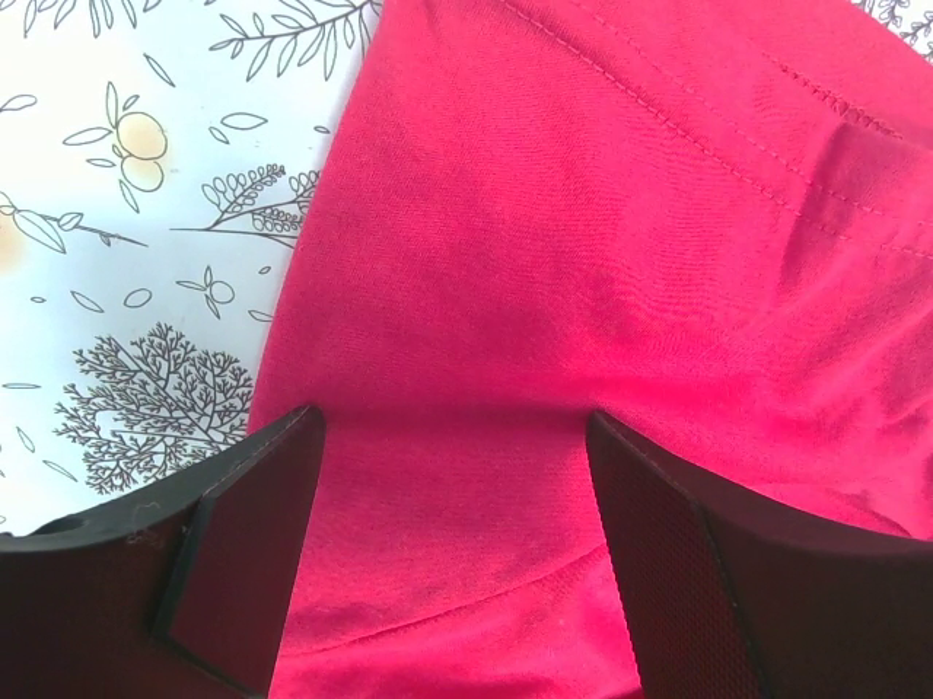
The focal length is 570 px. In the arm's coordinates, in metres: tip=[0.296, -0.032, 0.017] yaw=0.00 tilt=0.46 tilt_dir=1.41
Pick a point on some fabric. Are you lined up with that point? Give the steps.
Fabric: pixel (617, 211)
Going straight down, the gripper lands at: (449, 420)
Gap right in the picture ≈ 0.039 m
Gap up in the picture ≈ 0.054 m
Picture right, in the arm's axes = (cos(yaw), sin(yaw)) = (cos(0.00), sin(0.00)) = (1.000, 0.000)
Picture up, in the arm's axes = (-sin(yaw), cos(yaw)) = (0.000, 1.000)
Move = gap right * picture right + gap up * picture up = 0.039 * (1.000, 0.000) + 0.054 * (0.000, 1.000) = (0.039, 0.054) m
Target = tip + move = (0.296, -0.032) + (0.039, 0.054) = (0.335, 0.022) m
Length of the move = sqrt(0.039^2 + 0.054^2) = 0.067 m
Lined up (within 0.02 m)? 0.067 >= 0.02, so no
